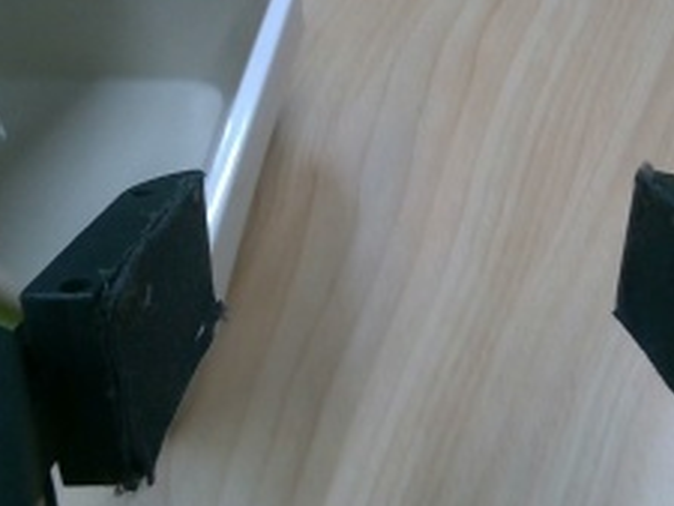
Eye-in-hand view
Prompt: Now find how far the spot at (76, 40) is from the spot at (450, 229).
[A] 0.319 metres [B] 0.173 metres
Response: B

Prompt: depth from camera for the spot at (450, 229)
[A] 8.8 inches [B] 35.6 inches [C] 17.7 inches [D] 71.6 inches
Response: A

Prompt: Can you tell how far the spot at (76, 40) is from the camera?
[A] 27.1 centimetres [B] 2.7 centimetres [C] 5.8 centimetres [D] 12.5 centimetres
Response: A

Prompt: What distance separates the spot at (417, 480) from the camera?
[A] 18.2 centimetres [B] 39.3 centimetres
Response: A

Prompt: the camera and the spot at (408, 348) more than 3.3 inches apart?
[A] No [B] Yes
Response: B

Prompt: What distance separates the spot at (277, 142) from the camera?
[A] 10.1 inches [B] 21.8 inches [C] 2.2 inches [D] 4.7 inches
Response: A

